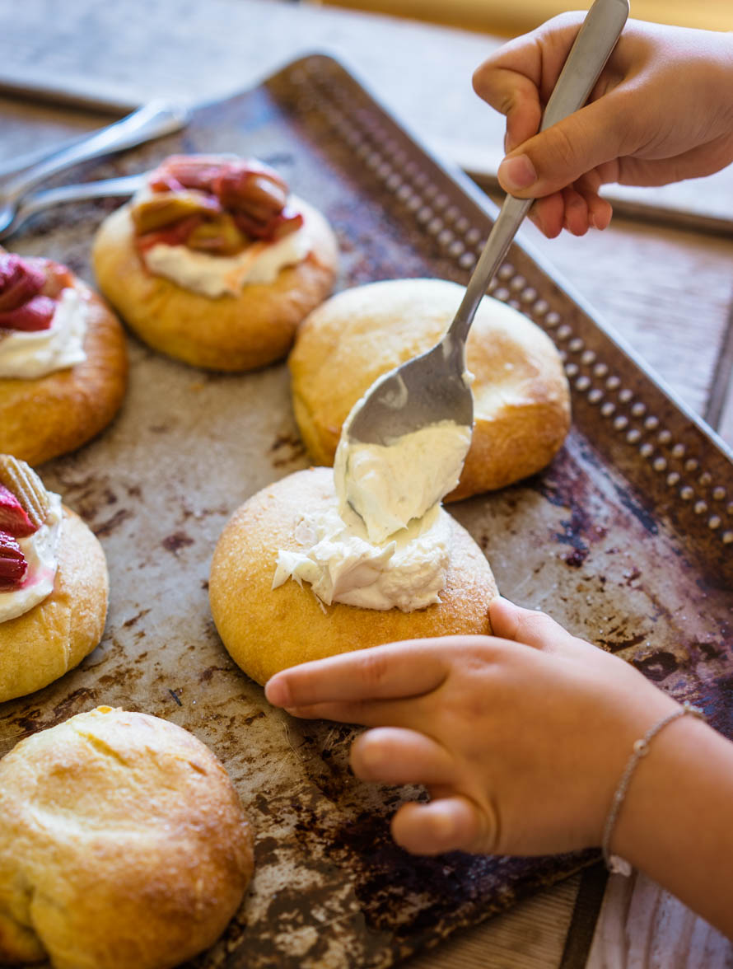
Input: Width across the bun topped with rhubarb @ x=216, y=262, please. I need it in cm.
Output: About 9.5 centimeters across.
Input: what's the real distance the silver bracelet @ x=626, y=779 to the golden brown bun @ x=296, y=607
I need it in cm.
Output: About 11.5 centimeters apart.
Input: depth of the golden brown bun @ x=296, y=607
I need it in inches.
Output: It's roughly 15.0 inches from the lens.
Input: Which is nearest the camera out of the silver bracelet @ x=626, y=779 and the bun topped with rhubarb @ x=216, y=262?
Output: Looks like the silver bracelet.
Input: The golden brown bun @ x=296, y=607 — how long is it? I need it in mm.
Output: I'd put the golden brown bun @ x=296, y=607 at 87 millimeters.
